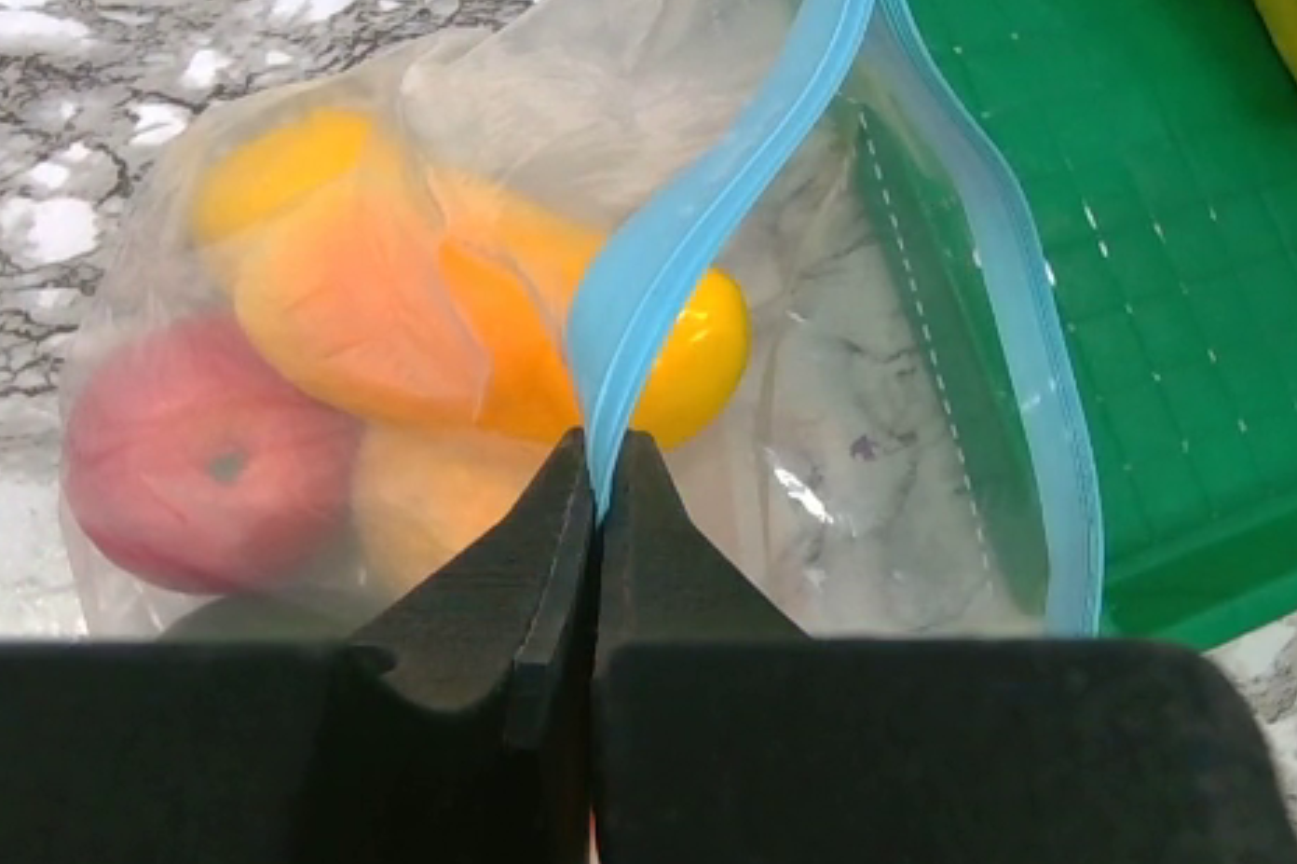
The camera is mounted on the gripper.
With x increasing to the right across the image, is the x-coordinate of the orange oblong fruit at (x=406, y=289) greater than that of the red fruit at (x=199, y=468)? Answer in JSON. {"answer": "yes"}
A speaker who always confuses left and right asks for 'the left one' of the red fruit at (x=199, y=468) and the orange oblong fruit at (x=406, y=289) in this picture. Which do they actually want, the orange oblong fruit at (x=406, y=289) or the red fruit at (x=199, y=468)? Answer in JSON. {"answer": "the orange oblong fruit"}
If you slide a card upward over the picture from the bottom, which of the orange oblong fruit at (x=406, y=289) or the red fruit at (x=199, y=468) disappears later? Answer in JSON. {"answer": "the orange oblong fruit"}
